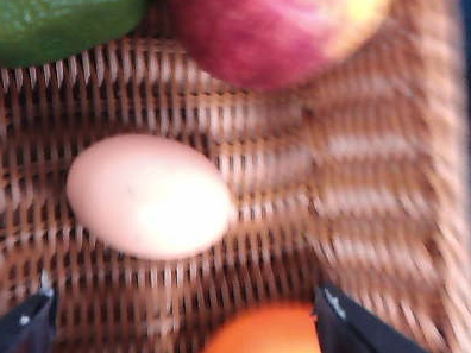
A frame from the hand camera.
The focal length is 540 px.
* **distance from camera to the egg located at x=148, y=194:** 18 cm
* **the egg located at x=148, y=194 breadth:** 6 cm
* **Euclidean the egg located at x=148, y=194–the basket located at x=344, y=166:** 9 cm
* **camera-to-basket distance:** 22 cm
